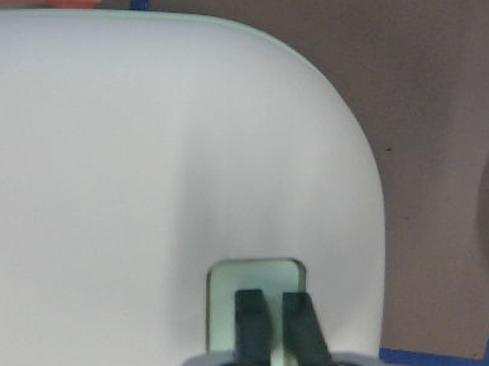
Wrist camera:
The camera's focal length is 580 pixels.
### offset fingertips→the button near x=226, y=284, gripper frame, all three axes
0.5 in left, 0.5 in up, 0.0 in back

